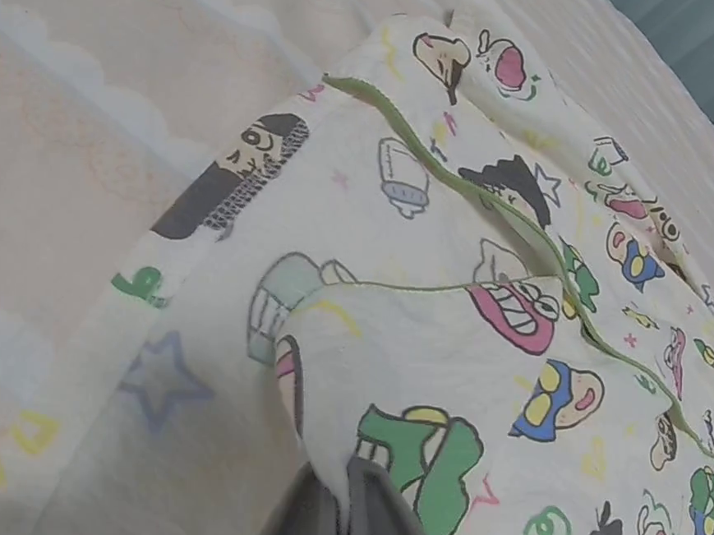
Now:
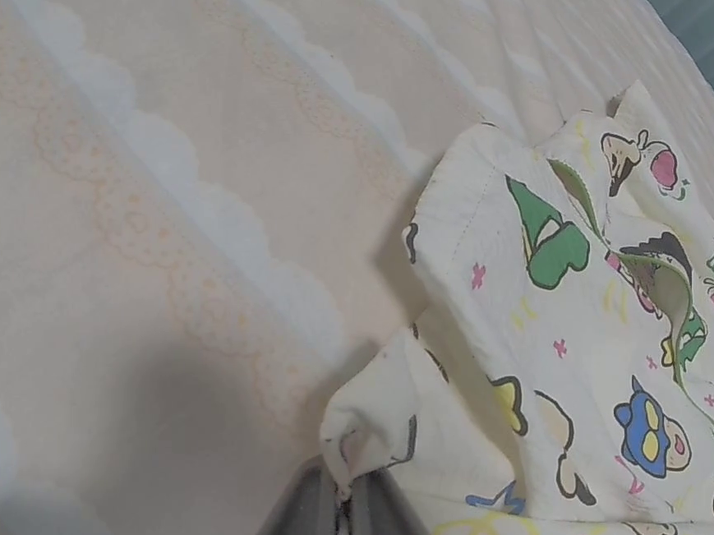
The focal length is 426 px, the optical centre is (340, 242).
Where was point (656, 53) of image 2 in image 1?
out of view
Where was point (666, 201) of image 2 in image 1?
[512, 103]
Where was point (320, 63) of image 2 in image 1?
[12, 25]
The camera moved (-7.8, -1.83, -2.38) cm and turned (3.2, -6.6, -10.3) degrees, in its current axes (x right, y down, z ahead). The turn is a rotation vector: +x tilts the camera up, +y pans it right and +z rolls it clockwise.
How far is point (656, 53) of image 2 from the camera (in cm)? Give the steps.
In image 1: out of view, so can't triangulate
Depth ≈ 55.1 cm
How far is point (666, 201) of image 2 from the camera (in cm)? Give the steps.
In image 1: (512, 103)
Lens distortion: too large to triangulate
Depth ≈ 22.6 cm
